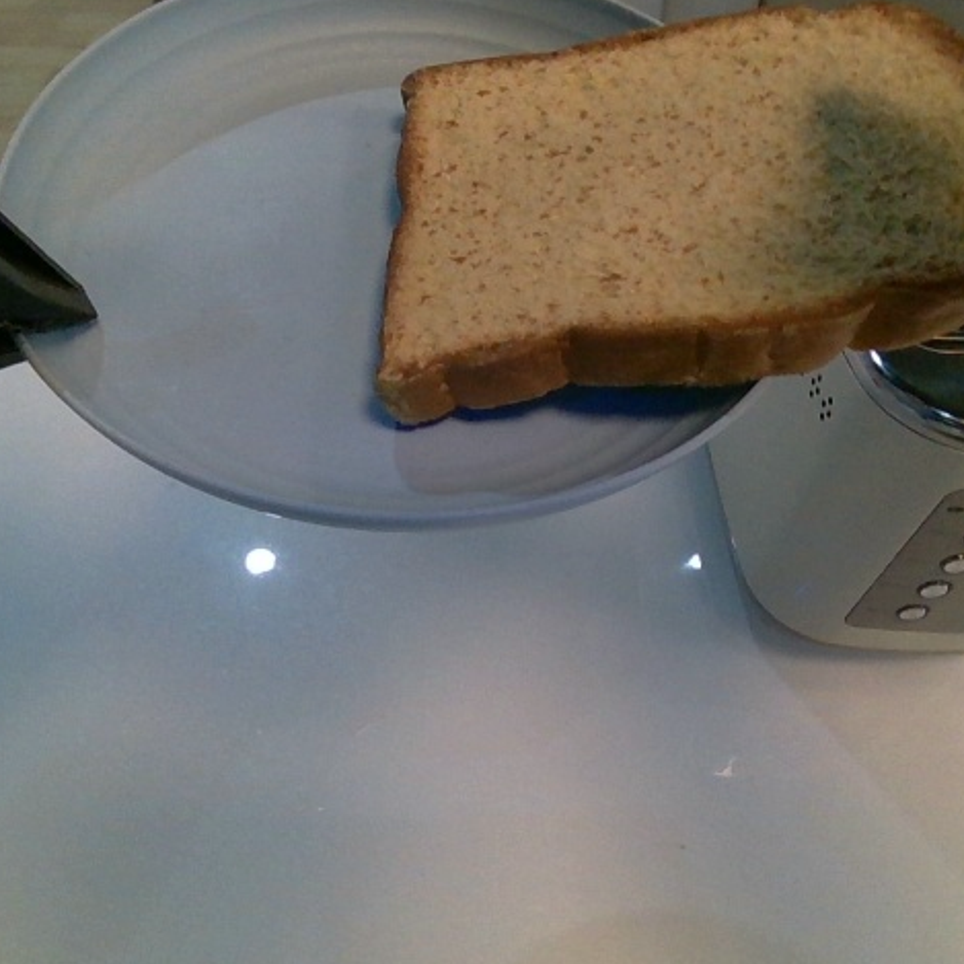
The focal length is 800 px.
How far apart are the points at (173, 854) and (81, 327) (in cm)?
29.8
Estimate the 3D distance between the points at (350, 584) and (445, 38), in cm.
29.7
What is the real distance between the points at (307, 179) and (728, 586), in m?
0.333
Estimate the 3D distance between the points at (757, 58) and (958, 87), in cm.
4.6
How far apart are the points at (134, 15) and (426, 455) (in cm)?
15.5
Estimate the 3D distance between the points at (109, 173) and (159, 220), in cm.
1.8
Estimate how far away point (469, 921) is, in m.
0.374
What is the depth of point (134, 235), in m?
0.220
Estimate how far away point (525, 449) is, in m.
0.185
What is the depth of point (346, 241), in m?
0.224
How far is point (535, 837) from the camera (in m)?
0.372
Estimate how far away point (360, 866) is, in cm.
40.2
